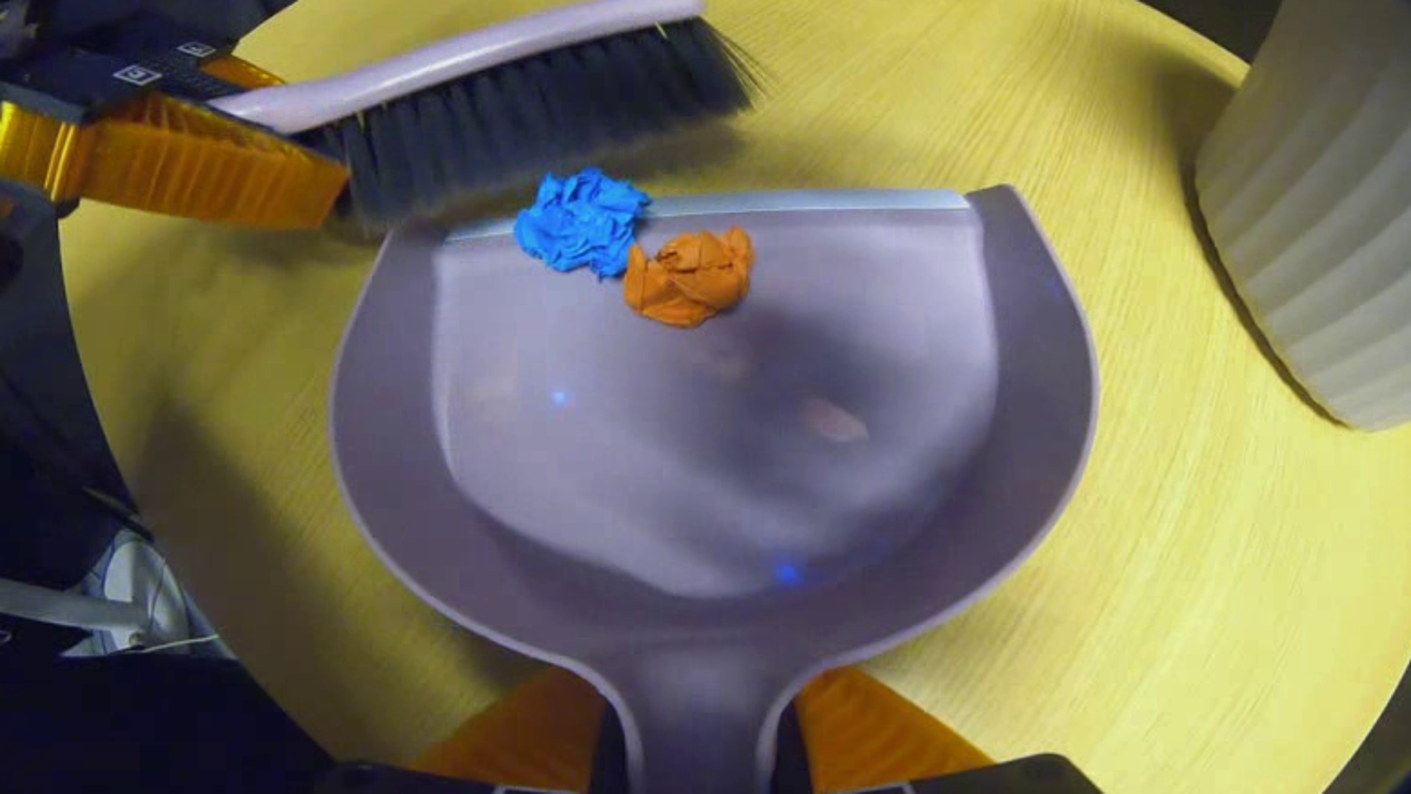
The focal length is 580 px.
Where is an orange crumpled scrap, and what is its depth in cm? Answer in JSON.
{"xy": [689, 275], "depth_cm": 17.0}
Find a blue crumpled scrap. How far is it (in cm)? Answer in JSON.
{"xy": [583, 218], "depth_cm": 17.5}
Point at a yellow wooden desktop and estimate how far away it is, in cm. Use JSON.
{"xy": [1164, 596], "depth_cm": 13.2}
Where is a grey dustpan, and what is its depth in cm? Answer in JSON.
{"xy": [729, 451], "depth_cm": 16.1}
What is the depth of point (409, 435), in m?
0.16
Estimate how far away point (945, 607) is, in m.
0.10
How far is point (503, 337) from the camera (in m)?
0.18
